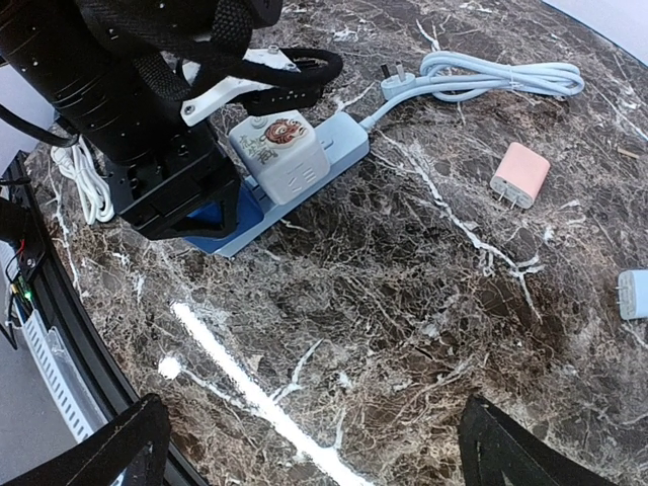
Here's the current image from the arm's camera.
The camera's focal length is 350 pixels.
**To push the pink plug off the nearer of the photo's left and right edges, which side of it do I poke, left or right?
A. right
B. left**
B. left

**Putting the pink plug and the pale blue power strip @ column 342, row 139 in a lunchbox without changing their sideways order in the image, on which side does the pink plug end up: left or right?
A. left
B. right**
B. right

